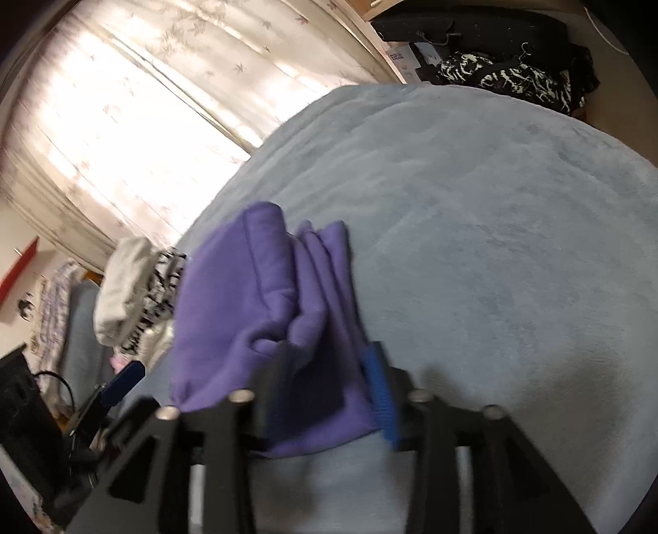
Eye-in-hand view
Operator: Need depth of the spot at pixel (489,356) from the camera. Answer in a sentence.
Robot: From the viewpoint of this photo, the spot at pixel (489,356) is 13.1 cm away.
Operator: Tell me the distance between the spot at pixel (239,188) and the spot at pixel (431,298). Answer in a sentence.
Robot: From the spot at pixel (239,188) to the spot at pixel (431,298) it is 85.5 cm.
Operator: I'd like the distance from the camera to the spot at pixel (366,455). Answer in a sentence.
Robot: In this image, the depth of the spot at pixel (366,455) is roughly 14.5 cm.
Operator: Which is further into the scene, the spot at pixel (476,369) or the spot at pixel (346,416)? Answer in a sentence.
Robot: Comparing how far the spot at pixel (476,369) and the spot at pixel (346,416) are from the camera, the farther is the spot at pixel (346,416).
